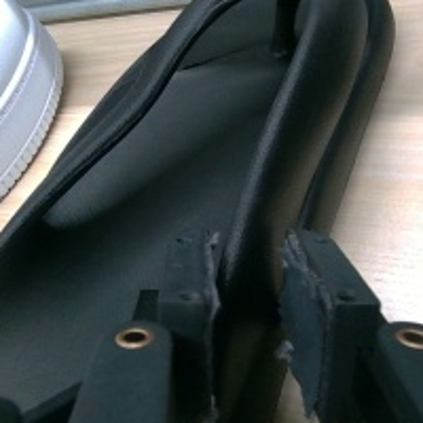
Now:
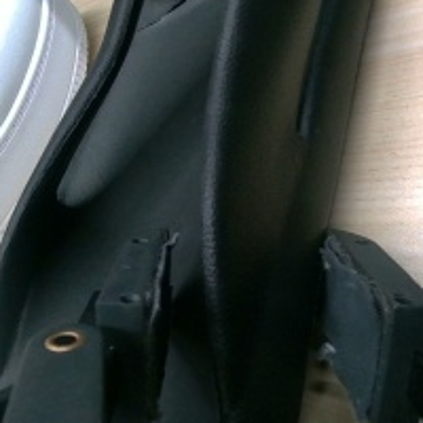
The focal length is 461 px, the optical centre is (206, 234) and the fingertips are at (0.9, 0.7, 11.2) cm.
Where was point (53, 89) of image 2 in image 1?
[22, 120]
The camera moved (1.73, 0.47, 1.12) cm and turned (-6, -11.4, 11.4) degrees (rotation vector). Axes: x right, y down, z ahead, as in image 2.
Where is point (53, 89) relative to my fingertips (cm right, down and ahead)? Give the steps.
In image 1: (22, 120)
Lens distortion: small
Without the rotation = (22, 120) rotated by (6, 11.4, -11.4) degrees = (95, 105)
Disparity in x = 95 − 53 = 42 px
Pixels from centre = 95 − 206 = -111 px
Depth = (focal length × move right − pixels from centre × move ahead) ÷ disparity = (461 × 1.73 − (-111) × 1.12) ÷ 42 = (797.53 − (-124.32)) ÷ 42 = 921.85 ÷ 42 = 21.9 cm
Right of the camera = (x − centre x) × depth ÷ focal length = (53 − 206) × 21.9 ÷ 461 = -7.3 cm
Down from the camera = (y − centre y) × depth ÷ focal length = (89 − 234) × 21.9 ÷ 461 = -6.9 cm
Offset = (right, down, depth) − fingertips = (-7.3, -6.9, 21.9) − (0.9, 0.7, 11.2) = (-8.2, -7.6, 10.7) cm
Between the fingers? no
